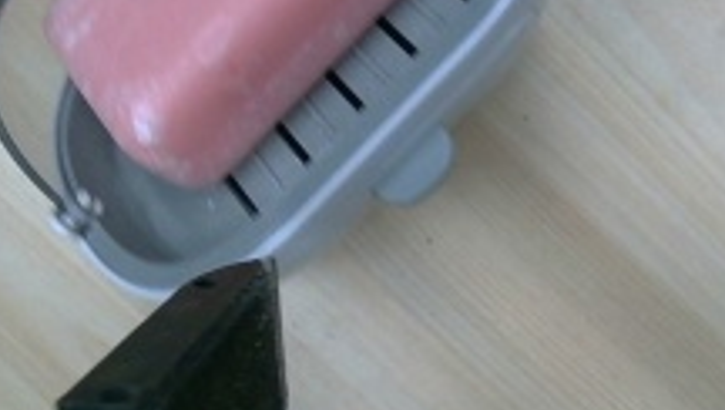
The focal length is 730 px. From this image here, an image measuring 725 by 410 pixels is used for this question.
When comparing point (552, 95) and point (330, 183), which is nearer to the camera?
point (330, 183)

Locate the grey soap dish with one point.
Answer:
(444, 122)

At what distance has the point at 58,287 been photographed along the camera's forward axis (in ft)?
0.755

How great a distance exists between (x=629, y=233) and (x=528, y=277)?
31mm

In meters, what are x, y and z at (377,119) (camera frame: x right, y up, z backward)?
(0.004, 0.019, -0.168)

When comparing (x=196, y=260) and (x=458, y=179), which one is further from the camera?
(x=458, y=179)

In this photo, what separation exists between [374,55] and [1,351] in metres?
0.144

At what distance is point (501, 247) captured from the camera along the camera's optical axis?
203mm

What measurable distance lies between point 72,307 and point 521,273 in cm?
13.2

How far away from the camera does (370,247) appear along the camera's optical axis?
0.210m

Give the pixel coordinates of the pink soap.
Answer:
(233,15)

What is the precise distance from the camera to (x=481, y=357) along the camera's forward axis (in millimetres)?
204

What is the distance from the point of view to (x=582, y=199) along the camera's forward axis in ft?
0.652

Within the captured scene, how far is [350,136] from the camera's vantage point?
171 millimetres

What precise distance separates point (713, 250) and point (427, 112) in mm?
92

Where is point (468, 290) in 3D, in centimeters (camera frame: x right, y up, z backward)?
(3.0, -2.4, -20.5)

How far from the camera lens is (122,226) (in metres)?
0.194

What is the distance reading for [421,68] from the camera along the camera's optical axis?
0.166 metres
